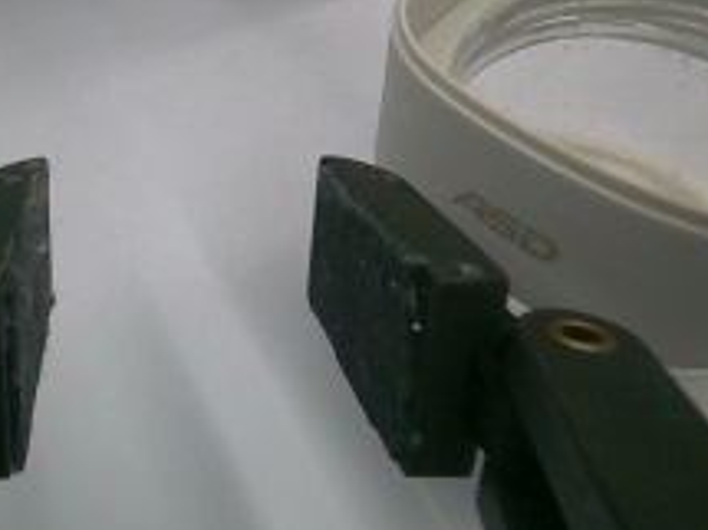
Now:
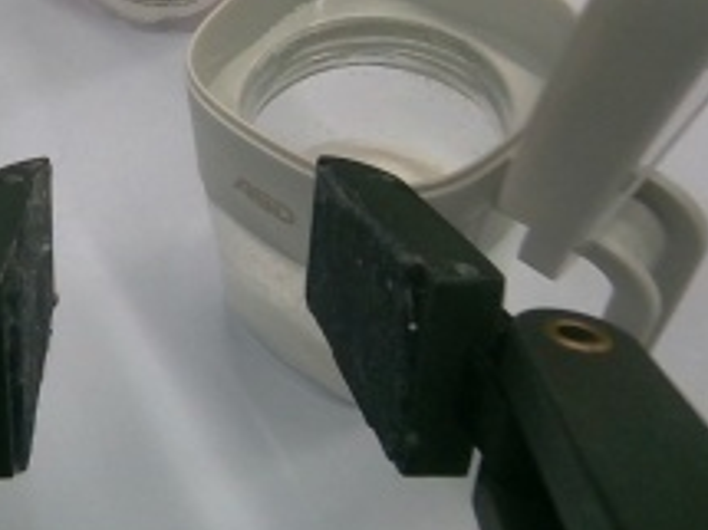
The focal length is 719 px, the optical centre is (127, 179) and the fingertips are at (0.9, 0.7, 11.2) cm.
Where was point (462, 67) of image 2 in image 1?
out of view
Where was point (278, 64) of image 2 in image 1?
[493, 27]
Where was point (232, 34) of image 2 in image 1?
out of view
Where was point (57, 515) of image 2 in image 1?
out of view
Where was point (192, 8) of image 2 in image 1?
out of view
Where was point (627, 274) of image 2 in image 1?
out of view
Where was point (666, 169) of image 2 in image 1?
out of view
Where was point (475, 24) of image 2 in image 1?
out of view
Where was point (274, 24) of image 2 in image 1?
out of view
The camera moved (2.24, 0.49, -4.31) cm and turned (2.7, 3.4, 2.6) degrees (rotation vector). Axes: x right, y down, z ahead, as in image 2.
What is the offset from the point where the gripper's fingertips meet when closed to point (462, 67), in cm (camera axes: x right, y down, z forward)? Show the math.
Same point in image 1: out of view, so can't triangulate
Depth ≈ 17.9 cm
Right of the camera = (x - centre x) * depth / focal length = (462 - 127) * 17.9 / 719 = 8.3 cm
Down from the camera = (y - centre y) * depth / focal length = (67 - 179) * 17.9 / 719 = -2.8 cm
Offset = (right, down, depth) - fingertips = (8.3, -2.8, 17.9) - (0.9, 0.7, 11.2) = (7.4, -3.5, 6.7) cm
If I closed now, would that point be between the fingertips? no
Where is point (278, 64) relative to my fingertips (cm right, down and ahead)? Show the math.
Same point in image 1: (493, 27)
Lens distortion: small
With the camera's turn undone = (493, 27) rotated by (-2.7, -3.4, -2.6) degrees = (432, 51)
Shift in x = 432 - 278 = 154 px
Pixels from centre = 432 - 127 = 305 px
Depth = (focal length * move right - pixels from centre * move ahead) / shift = (719 * 2.24 - 305 * (-4.31)) / 154 = (1610.56 - (-1314.55)) / 154 = 2925.11 / 154 = 19.0 cm
Right of the camera = (x - centre x) * depth / focal length = (278 - 127) * 19.0 / 719 = 4.0 cm
Down from the camera = (y - centre y) * depth / focal length = (64 - 179) * 19.0 / 719 = -3.0 cm
Offset = (right, down, depth) - fingertips = (4.0, -3.0, 19.0) - (0.9, 0.7, 11.2) = (3.1, -3.7, 7.8) cm
If I closed now, would that point be between the fingertips? no
